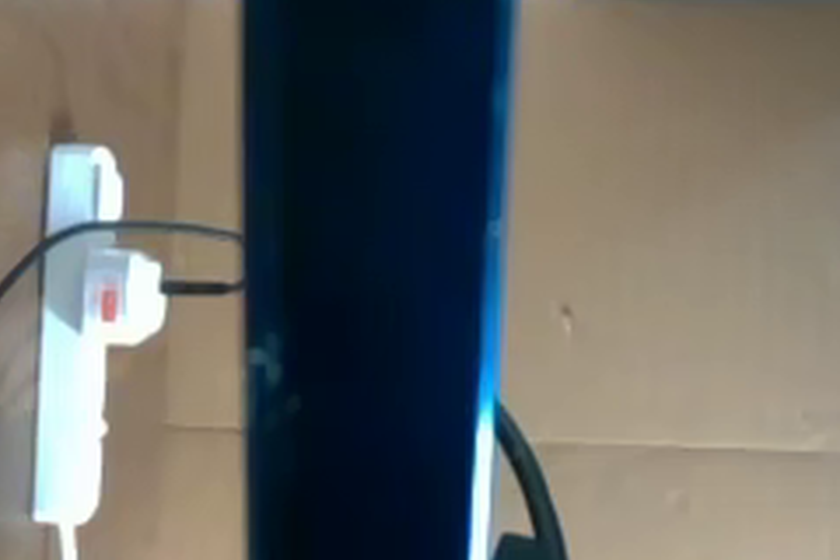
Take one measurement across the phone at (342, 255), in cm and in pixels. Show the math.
Actual size ≈ 1.2 cm
Endpoints: (246, 255), (498, 255)
Apparent size = 498 − 246 = 252 px
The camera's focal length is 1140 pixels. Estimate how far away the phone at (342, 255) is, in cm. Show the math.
Depth = focal length × actual size / apparent size = 1140 × 1.2 / 252 = 5.4 cm
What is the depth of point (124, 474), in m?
0.858
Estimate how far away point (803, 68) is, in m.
1.004
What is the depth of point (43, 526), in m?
0.633
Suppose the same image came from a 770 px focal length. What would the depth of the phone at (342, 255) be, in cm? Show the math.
Depth = focal length × actual size / apparent size = 770 × 1.2 / 252 = 3.7 cm
